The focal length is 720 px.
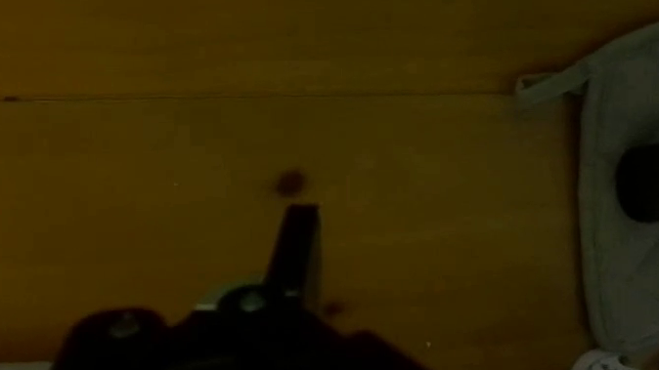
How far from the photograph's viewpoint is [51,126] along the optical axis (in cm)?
28.9

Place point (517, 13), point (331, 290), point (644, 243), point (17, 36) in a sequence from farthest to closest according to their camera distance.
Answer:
point (644, 243) → point (331, 290) → point (517, 13) → point (17, 36)

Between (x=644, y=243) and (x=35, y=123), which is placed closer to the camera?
(x=35, y=123)

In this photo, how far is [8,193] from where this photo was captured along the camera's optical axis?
0.296m

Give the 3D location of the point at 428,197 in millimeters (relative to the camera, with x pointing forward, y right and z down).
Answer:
(351, 49, 6)

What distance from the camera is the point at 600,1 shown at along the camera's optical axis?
324 millimetres

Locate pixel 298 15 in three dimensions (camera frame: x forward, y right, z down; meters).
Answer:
(0.291, -0.012, -0.070)

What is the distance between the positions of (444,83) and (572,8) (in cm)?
7.0

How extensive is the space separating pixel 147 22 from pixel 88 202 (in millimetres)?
81

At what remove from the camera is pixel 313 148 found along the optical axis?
0.322 metres

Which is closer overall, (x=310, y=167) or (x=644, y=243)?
(x=310, y=167)

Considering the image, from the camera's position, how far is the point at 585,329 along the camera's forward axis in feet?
1.367

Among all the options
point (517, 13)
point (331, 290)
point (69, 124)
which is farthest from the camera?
point (331, 290)

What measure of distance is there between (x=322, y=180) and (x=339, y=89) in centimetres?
4.4

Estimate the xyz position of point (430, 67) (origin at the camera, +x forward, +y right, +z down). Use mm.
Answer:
(318, 46, -53)

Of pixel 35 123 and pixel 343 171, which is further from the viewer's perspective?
pixel 343 171

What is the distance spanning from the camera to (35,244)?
30.9 cm

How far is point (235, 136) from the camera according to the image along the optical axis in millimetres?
309

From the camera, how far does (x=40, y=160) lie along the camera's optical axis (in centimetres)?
29.4

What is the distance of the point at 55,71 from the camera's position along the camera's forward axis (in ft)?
0.915

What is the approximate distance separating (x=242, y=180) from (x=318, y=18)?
0.079 meters

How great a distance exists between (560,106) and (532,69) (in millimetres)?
27

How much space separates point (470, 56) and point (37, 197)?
0.193 meters
